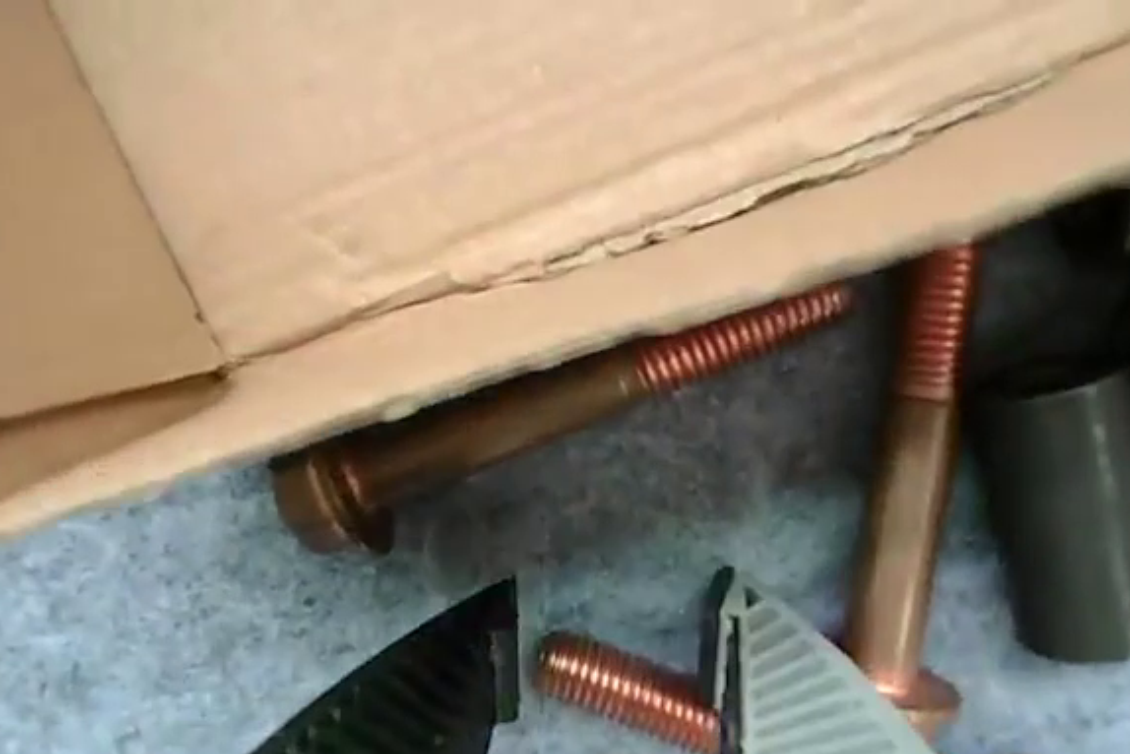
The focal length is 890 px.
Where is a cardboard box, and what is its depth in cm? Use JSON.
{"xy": [243, 227], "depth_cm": 10.2}
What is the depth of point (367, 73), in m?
0.097
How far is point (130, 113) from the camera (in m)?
0.099
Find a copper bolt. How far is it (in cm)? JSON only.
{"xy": [335, 491], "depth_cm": 10.3}
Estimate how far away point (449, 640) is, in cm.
10.8
